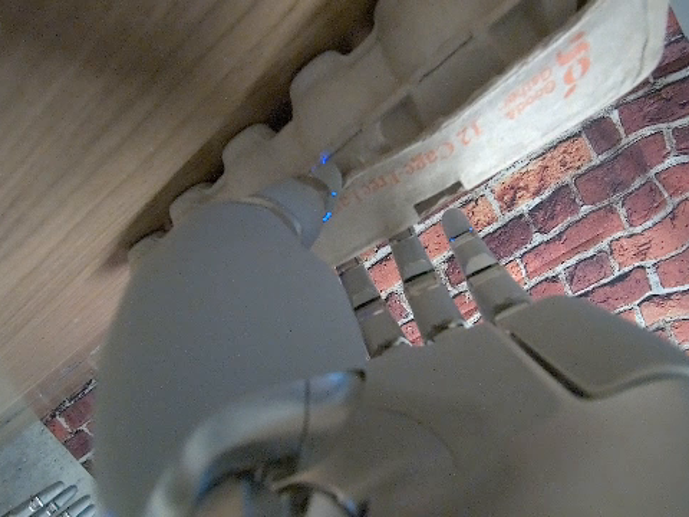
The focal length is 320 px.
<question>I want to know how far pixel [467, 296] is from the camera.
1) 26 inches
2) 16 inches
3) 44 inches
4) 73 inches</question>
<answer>1)</answer>
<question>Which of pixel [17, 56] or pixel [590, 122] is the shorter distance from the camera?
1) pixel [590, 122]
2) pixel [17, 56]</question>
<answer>2)</answer>
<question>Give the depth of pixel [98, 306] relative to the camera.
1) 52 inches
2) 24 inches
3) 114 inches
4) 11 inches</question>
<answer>4)</answer>
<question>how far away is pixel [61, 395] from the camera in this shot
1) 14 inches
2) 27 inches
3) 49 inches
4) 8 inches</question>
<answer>2)</answer>
